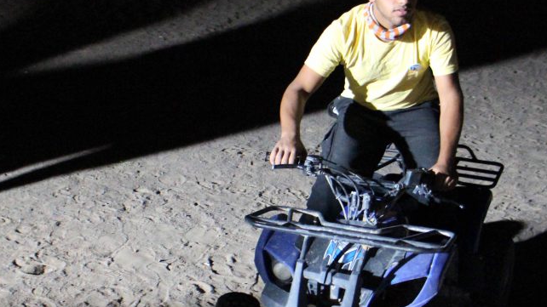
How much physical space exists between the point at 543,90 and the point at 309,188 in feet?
9.18

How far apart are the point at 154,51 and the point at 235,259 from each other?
13.4 feet

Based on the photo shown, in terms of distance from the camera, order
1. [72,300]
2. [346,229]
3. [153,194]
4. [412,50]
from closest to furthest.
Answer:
[346,229]
[412,50]
[72,300]
[153,194]

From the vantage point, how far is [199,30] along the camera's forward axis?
8.59 meters

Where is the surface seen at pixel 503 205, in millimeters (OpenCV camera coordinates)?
(1260, 284, 4752)

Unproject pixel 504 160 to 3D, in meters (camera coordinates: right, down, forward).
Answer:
(1.44, 0.04, 5.41)

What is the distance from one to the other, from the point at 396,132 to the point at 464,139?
8.29 feet

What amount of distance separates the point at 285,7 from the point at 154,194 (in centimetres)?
475

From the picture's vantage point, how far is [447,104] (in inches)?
124

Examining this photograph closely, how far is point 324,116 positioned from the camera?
6.34 meters

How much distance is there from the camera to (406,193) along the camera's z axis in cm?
294

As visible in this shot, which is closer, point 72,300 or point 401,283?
point 401,283

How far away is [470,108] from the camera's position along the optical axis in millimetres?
6440

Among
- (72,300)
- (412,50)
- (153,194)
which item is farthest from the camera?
(153,194)

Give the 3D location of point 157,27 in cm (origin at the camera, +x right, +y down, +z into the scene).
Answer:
(-114, -124, 867)

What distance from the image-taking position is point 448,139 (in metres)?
3.06

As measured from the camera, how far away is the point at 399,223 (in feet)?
9.51

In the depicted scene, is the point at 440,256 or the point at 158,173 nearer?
the point at 440,256

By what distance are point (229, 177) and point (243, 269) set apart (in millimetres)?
1176

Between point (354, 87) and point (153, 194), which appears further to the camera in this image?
point (153, 194)

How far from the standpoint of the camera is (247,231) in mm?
4498

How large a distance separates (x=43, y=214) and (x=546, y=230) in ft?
8.79

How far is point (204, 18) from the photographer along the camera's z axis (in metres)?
8.97
